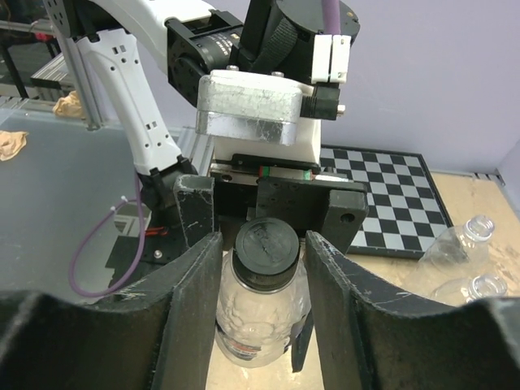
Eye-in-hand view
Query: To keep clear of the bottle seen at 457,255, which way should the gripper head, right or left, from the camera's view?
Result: Left.
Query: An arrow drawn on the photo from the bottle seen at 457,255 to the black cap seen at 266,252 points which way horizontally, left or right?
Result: Left.
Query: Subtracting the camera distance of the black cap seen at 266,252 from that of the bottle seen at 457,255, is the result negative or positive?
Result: Positive.
